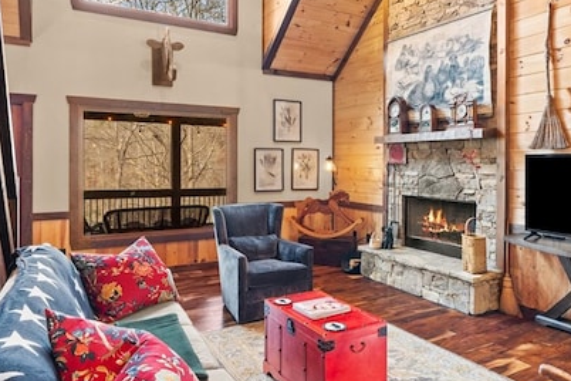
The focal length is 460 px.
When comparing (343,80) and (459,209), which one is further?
(343,80)

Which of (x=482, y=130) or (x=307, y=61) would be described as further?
(x=307, y=61)

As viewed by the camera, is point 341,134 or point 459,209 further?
point 341,134

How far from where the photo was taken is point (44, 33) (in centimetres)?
499

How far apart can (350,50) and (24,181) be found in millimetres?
4353

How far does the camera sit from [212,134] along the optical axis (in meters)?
6.28

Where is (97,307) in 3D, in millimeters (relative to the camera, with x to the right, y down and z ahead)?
(-1109, 691, 2785)

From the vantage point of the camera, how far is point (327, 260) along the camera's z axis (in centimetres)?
590

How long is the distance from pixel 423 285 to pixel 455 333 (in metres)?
0.91

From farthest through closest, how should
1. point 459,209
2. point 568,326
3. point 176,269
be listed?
point 176,269 > point 459,209 > point 568,326

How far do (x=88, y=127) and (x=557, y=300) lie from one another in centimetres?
539

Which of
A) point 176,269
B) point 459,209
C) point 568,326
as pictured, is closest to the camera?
point 568,326

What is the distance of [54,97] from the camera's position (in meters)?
5.08

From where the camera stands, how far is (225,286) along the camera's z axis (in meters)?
4.13

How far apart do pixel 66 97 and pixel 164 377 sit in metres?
4.66

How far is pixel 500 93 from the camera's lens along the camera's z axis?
13.3ft

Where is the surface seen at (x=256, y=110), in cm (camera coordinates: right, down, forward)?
(-38, -109, 618)

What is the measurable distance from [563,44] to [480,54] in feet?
2.62

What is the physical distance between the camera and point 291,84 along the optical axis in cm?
644

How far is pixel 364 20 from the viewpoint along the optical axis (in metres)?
6.08

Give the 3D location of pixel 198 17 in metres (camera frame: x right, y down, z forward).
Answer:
(-1.10, -2.20, 5.84)

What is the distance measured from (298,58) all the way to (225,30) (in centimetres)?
105

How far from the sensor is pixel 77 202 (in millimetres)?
5231
